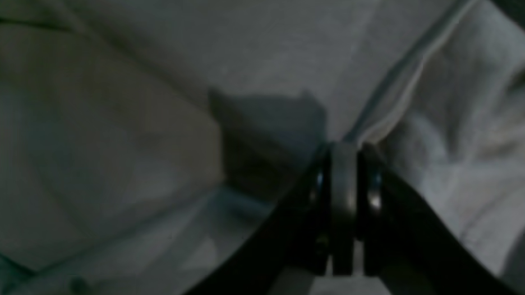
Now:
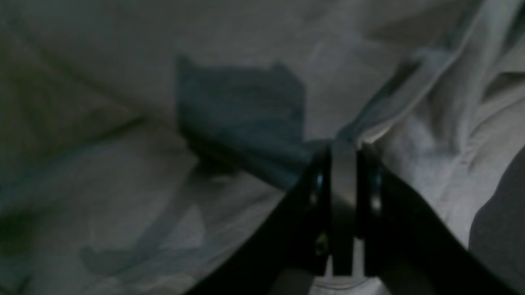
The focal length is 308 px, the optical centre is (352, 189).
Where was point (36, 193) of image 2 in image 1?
[71, 275]
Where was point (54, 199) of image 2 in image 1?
[85, 283]
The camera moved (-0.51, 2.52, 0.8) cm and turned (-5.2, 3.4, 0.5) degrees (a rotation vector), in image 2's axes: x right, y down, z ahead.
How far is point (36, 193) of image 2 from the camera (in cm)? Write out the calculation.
Match in image 1: (71, 275)
Lens distortion: small
Corrected for the turn = (71, 275) rotated by (5.2, -3.4, -0.5) degrees = (43, 252)
Parallax in y = 252 - 193 = 59 px
Pixels from centre = 252 - 189 = 63 px
Depth = (focal length * move down - pixels from centre * move ahead) / parallax = (308 * 2.52 - 63 * 0.8) / 59 = (776.16 - 50.4) / 59 = 725.76 / 59 = 12.3 cm
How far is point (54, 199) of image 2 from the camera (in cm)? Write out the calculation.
Match in image 1: (85, 283)
Lens distortion: small
Corrected for the turn = (85, 283) rotated by (5.2, -3.4, -0.5) degrees = (59, 260)
Parallax in y = 260 - 199 = 61 px
Pixels from centre = 260 - 189 = 71 px
Depth = (focal length * move down - pixels from centre * move ahead) / parallax = (308 * 2.52 - 71 * 0.8) / 61 = (776.16 - 56.8) / 61 = 719.36 / 61 = 11.8 cm
